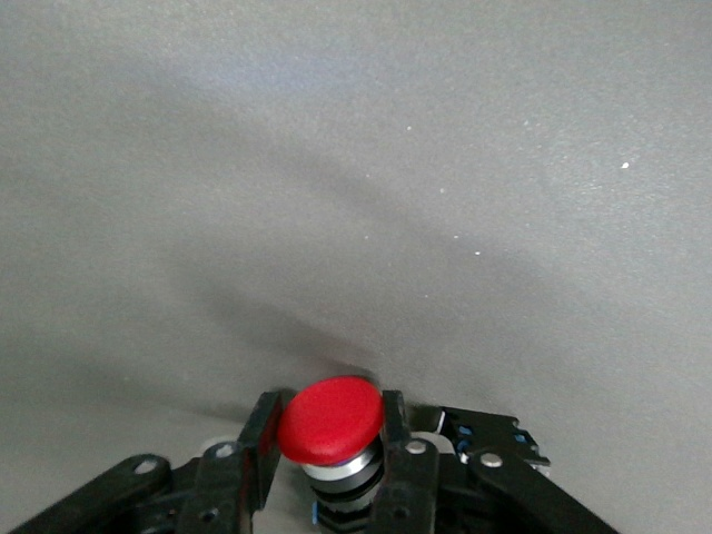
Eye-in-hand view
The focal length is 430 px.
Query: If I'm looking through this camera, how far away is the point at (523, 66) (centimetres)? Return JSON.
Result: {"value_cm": 13.4}
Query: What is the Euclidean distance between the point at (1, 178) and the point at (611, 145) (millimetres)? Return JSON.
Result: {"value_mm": 197}
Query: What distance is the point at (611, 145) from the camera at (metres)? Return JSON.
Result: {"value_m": 0.143}
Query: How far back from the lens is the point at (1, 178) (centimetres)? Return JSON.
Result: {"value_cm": 13.4}
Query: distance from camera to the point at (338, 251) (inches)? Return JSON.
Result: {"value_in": 5.8}
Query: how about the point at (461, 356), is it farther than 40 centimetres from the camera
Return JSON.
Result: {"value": false}
